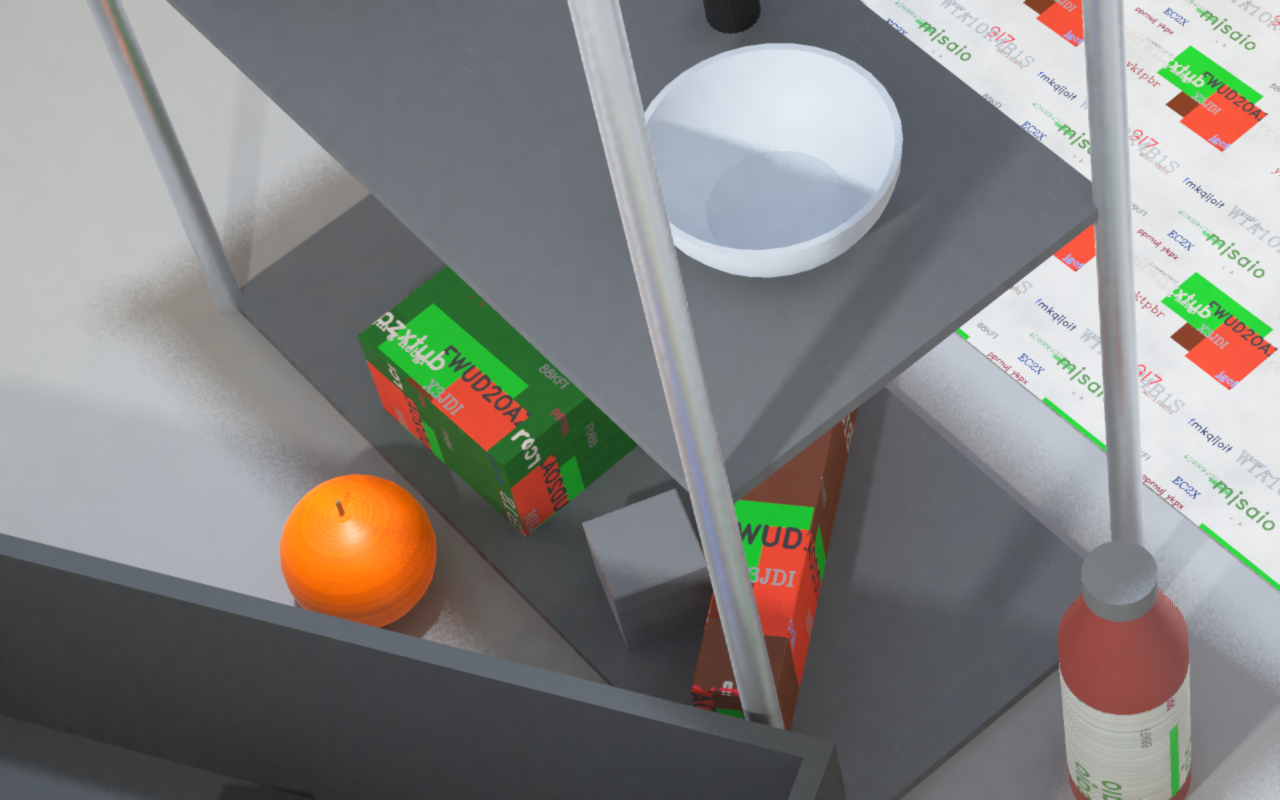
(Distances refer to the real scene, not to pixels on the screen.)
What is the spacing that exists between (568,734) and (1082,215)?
0.298 metres

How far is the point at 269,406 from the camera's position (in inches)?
63.05

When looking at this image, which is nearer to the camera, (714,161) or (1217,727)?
(714,161)

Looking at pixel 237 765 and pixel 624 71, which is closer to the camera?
pixel 624 71

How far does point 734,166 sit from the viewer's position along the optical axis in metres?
1.251

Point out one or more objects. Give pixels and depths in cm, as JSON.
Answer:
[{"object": "bowl", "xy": [774, 157], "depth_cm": 125.0}, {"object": "box", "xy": [488, 402], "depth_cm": 149.6}]

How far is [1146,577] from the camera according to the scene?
1278 mm

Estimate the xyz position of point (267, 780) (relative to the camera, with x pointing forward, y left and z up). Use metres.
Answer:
(1.467, 0.169, -0.172)

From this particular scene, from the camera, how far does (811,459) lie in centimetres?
147.2

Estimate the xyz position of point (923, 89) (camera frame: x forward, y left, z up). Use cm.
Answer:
(126.4, -11.1, 12.1)

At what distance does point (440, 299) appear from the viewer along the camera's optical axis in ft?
5.037

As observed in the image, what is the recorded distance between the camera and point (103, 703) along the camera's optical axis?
1.461m

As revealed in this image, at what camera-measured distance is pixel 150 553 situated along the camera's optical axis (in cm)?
156.1

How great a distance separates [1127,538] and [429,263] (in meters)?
0.411

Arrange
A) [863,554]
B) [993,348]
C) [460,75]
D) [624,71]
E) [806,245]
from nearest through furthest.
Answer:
1. [624,71]
2. [806,245]
3. [460,75]
4. [863,554]
5. [993,348]

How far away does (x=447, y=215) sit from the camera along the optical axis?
49.75 inches

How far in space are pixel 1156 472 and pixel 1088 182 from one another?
4.617 feet

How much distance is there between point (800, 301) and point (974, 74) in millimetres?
1691
